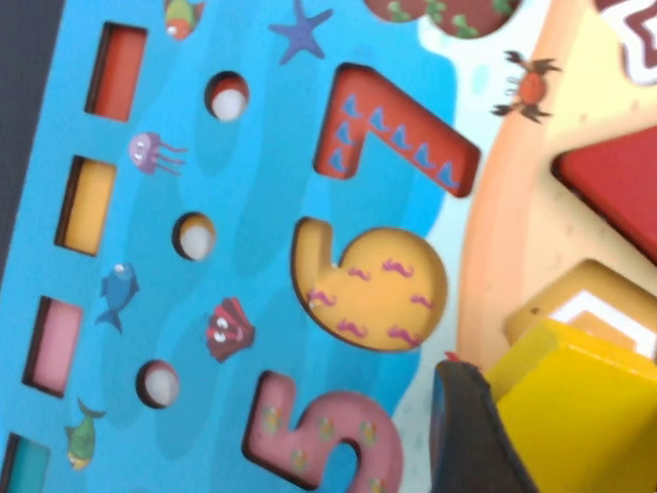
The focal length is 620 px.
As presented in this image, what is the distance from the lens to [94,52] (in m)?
0.173

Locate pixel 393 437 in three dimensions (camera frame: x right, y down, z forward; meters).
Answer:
(0.015, 0.043, 0.146)

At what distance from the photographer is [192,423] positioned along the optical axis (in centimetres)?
15.9

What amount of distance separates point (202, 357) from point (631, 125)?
4.48 inches

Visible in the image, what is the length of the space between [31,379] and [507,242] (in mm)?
133

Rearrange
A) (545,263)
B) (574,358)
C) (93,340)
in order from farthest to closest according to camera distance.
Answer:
(93,340) → (545,263) → (574,358)

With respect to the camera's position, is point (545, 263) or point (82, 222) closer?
point (545, 263)

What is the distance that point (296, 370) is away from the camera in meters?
0.152

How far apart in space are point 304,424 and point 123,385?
0.050 m

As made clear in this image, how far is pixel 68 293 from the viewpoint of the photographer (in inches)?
6.72

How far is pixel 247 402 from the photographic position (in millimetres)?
155

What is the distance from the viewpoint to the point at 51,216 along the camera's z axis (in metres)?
0.174

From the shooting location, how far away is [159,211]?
16.4 cm

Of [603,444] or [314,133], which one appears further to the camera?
[314,133]

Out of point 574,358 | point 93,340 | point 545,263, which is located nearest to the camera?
point 574,358

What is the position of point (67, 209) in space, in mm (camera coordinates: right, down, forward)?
(-73, -12, 174)

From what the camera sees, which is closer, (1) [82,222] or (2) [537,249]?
(2) [537,249]

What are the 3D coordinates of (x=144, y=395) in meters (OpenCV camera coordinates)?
(-0.049, 0.038, 0.166)

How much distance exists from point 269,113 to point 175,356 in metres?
0.067

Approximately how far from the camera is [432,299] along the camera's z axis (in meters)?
0.146

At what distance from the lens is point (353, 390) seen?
0.486ft

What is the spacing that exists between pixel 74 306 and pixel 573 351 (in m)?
0.130
